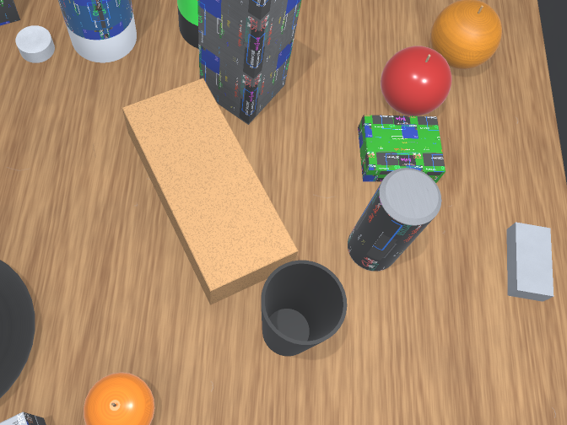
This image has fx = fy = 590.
1. Estimate, in the real 3D scene, the distance from the box located at (208,190) to the block located at (529,262).
(1) 33.2 cm
(2) 7.6 cm
(3) 15.9 cm
(1) 33.2 cm
2. Please determine how far apart the spot at pixel (554,404) and the spot at pixel (362,346) are.
(1) 19.0 cm
(2) 7.1 cm
(3) 31.0 cm
(4) 11.7 cm
(1) 19.0 cm
3. If you measured from the camera, would the spot at pixel (155,39) or the spot at pixel (554,404) be closer?
(1) the spot at pixel (155,39)
(2) the spot at pixel (554,404)
(2) the spot at pixel (554,404)
4. What's the spatial distance between the spot at pixel (183,151) and the spot at pixel (324,299)?
(1) 20.3 cm
(2) 41.0 cm
(1) 20.3 cm
5. Checking: how far is the spot at pixel (362,346) from my camera right now?
(1) 105.9 cm
(2) 32.1 cm
(3) 58.3 cm
(3) 58.3 cm
6. farther from camera: the block located at (529,262) or the spot at pixel (324,299)?
(1) the spot at pixel (324,299)
(2) the block located at (529,262)
(2) the block located at (529,262)
7. Between the spot at pixel (242,161) and the spot at pixel (155,39), what's the distance?
(1) 11.5 cm
(2) 22.0 cm
(2) 22.0 cm
